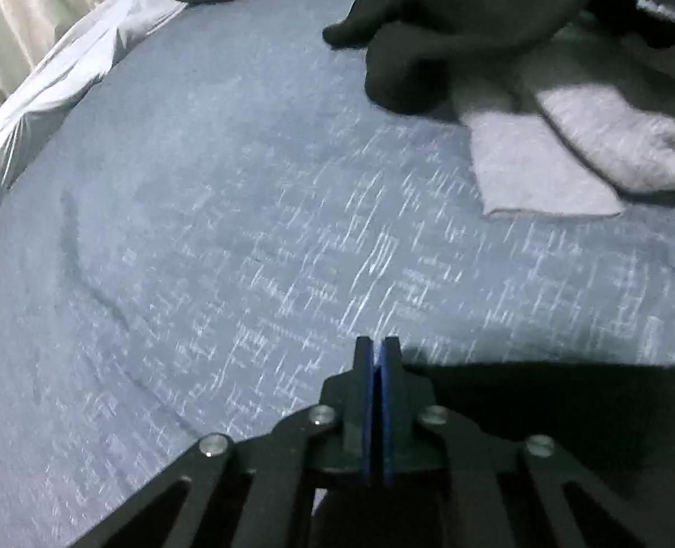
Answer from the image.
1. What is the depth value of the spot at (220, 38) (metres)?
0.382 metres.
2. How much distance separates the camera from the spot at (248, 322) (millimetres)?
167 millimetres.
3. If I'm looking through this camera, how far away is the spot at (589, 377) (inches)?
Maybe 3.8 inches.
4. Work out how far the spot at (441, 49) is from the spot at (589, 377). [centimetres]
17.1 centimetres
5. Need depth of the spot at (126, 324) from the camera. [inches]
It's roughly 7.8 inches from the lens.
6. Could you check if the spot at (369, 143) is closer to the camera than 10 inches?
Yes
